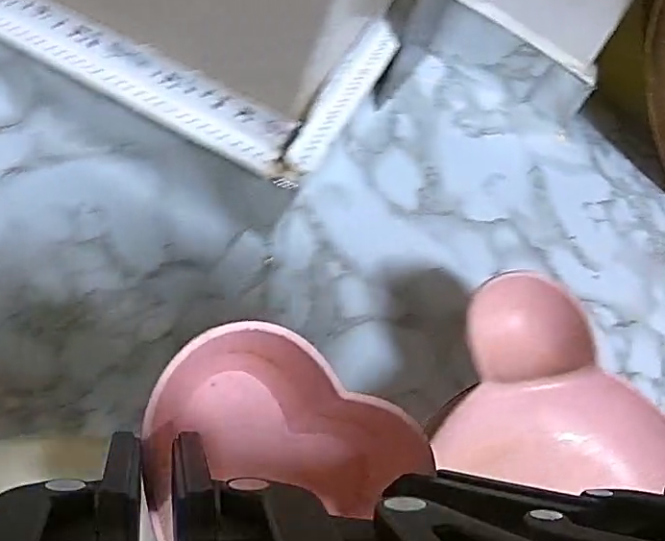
1. Can you measure point x=354, y=345 to point x=559, y=321?
Options: 20 cm | 35 cm | 11 cm
11 cm
2. In this picture, how far from the camera is point x=354, y=345?
Options: 72 cm | 38 cm
38 cm
3. Which object, point x=411, y=82 or point x=301, y=17, has more distance to the camera?
Options: point x=411, y=82 | point x=301, y=17
point x=411, y=82
4. Can you estimate how far point x=192, y=314 is from point x=51, y=36?
Options: 26 cm | 17 cm
17 cm
5. From this vantage point, how far off is point x=192, y=314?
Options: 20 cm | 36 cm
36 cm
6. What distance separates point x=559, y=321 from the camera?
Options: 36 cm | 74 cm | 150 cm
36 cm
